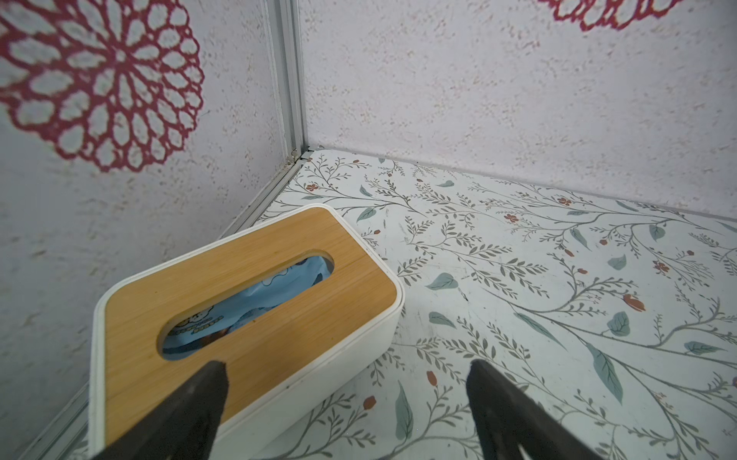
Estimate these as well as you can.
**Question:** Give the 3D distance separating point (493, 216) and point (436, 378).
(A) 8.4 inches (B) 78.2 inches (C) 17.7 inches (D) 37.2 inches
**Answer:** A

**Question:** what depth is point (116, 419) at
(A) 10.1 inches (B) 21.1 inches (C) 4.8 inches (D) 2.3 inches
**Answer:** C

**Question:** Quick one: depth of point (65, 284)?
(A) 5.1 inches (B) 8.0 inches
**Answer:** B

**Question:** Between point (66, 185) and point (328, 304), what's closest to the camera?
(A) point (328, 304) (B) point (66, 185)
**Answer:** A

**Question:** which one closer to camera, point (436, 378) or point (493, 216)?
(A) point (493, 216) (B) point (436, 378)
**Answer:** B

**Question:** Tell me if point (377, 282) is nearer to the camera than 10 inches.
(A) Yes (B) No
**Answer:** A

